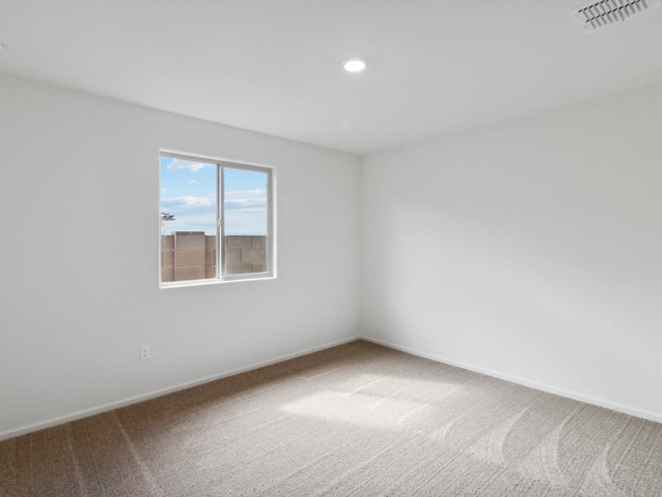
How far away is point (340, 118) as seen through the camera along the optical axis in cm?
327

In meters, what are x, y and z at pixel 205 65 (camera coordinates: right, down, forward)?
(-0.77, -1.12, 2.26)

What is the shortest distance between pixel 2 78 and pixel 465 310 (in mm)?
4082

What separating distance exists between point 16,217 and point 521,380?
4096mm

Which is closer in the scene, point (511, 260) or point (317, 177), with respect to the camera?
point (511, 260)

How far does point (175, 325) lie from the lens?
3121mm

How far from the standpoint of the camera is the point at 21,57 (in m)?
2.14

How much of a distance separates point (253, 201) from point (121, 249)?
137 cm

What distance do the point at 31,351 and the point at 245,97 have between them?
7.53ft

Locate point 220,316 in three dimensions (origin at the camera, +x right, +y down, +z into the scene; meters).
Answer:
(-1.03, 0.63, 3.42)

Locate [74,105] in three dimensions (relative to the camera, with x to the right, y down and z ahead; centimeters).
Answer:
(-182, -101, 259)

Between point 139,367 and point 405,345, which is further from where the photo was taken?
point 405,345

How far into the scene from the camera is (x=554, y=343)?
3.12 metres

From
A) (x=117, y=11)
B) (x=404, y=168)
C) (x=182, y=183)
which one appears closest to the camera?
(x=117, y=11)

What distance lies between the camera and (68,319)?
2.58 m

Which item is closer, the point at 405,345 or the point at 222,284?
the point at 222,284

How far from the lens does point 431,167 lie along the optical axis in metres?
3.97

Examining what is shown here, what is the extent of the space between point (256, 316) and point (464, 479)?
7.54 feet

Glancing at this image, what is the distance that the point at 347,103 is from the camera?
9.60 feet

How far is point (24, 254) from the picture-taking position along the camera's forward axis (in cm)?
241

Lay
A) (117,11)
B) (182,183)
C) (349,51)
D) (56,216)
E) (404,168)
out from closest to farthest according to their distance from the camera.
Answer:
1. (117,11)
2. (349,51)
3. (56,216)
4. (182,183)
5. (404,168)

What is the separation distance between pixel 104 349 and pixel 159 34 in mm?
2190

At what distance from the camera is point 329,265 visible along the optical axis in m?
4.38
